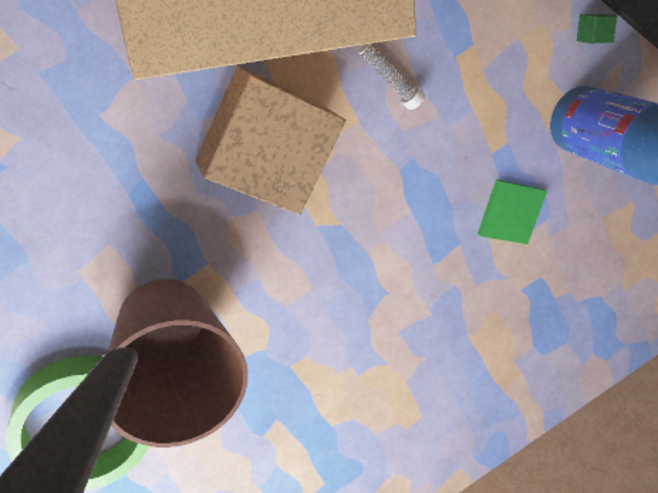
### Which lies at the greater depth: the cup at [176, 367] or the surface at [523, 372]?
surface at [523, 372]

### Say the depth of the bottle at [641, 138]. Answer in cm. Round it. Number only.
42

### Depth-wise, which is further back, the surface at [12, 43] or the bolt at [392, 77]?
bolt at [392, 77]

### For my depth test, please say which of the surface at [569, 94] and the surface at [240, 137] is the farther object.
surface at [569, 94]

